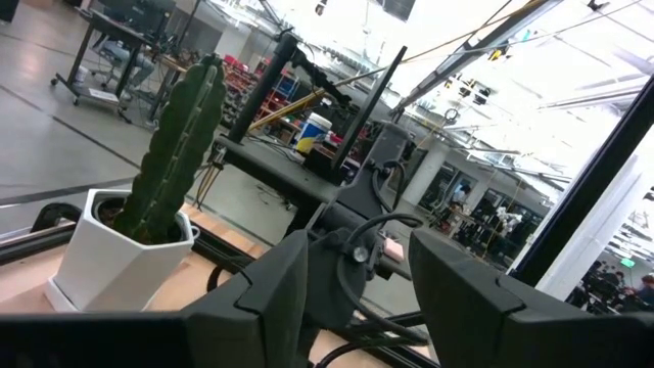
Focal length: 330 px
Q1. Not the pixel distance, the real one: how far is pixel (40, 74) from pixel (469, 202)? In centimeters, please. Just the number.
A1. 548

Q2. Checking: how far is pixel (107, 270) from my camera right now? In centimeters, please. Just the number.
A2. 39

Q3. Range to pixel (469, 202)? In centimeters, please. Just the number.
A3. 455

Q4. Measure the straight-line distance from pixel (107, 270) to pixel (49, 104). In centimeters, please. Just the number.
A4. 371

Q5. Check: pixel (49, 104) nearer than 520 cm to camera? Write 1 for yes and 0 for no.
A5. 1

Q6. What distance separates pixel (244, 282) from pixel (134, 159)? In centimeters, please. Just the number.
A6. 342

